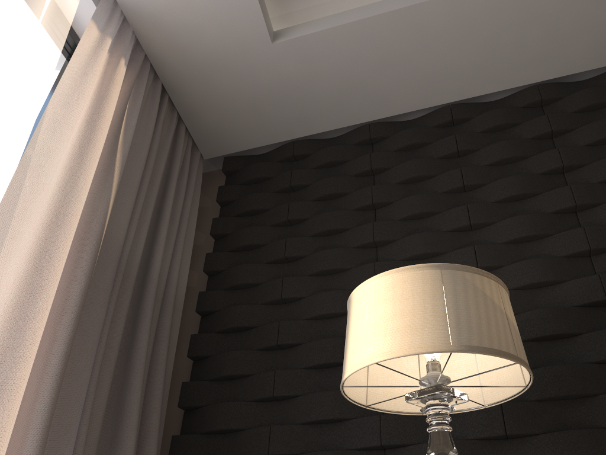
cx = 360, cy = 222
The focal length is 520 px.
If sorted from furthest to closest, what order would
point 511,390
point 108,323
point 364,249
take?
1. point 364,249
2. point 108,323
3. point 511,390

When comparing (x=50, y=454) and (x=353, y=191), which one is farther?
(x=353, y=191)

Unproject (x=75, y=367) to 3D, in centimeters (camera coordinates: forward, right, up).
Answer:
(155, -85, -43)

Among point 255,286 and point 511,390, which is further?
point 255,286

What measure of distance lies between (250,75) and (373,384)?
151 cm

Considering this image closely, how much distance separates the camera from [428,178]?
7.53ft

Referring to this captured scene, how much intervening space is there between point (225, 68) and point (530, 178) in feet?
4.56

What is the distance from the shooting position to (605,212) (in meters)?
1.95

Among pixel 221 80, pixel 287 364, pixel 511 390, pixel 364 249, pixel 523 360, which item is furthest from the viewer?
pixel 221 80

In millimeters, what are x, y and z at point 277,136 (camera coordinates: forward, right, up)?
(2641, -421, 435)

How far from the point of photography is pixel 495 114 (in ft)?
7.71

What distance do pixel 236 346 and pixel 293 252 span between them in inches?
17.8

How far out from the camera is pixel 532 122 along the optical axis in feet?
7.47

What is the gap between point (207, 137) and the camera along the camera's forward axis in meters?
2.64

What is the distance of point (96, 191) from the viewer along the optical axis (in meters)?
1.75

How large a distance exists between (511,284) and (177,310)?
4.57 ft

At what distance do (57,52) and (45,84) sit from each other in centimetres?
14

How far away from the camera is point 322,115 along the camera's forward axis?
8.30 ft

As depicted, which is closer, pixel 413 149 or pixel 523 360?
pixel 523 360

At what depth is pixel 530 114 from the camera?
7.67 ft

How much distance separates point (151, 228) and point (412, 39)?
4.48 ft

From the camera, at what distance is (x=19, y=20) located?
1.53 meters

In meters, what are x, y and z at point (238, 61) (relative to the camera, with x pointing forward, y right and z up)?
(2.27, -0.53, 0.70)
